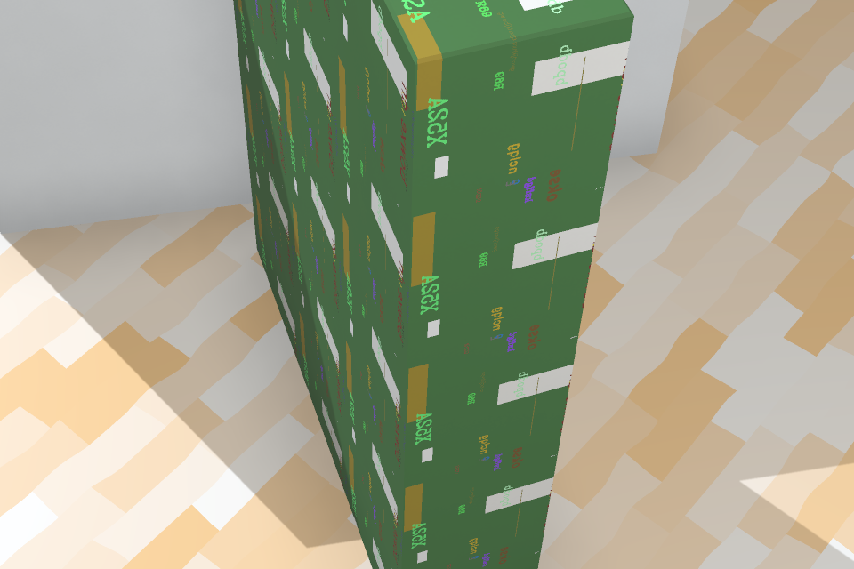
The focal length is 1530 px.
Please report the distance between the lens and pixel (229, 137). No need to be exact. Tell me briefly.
Around 26 inches.
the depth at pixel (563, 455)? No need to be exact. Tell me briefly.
24 inches or so.
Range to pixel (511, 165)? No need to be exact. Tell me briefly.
About 15 inches.
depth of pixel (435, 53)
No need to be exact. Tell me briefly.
Roughly 13 inches from the viewpoint.
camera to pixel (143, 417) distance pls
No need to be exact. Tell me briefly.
About 24 inches from the camera.
